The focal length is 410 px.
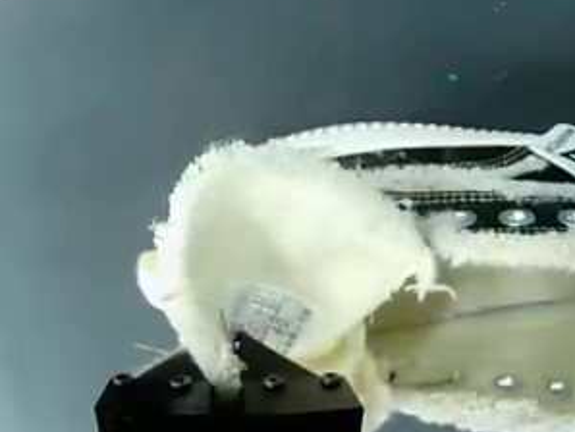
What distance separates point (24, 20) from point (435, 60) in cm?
24.6

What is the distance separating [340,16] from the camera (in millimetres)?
175

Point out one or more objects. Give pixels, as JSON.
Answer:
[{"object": "fuzzy tongue", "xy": [282, 253]}]

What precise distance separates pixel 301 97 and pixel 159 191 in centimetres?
8.8

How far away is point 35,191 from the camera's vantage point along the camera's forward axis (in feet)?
0.719

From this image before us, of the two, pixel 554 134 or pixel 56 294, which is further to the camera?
pixel 56 294

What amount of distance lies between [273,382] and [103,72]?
190 mm

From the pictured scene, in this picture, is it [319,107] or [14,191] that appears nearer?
[319,107]

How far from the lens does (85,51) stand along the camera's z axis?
0.650 ft

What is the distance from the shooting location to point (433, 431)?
0.660ft

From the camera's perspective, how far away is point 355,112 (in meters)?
0.182

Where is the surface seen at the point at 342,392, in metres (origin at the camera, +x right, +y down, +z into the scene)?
(0.013, 0.038, 0.082)

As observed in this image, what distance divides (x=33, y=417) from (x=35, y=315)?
0.110 meters

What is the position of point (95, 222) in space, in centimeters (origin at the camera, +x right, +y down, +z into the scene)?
(-10.9, 0.5, 21.5)

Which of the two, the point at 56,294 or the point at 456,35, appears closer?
the point at 456,35

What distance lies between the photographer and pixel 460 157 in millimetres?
168

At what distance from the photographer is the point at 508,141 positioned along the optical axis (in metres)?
0.168

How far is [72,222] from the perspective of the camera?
0.218 m
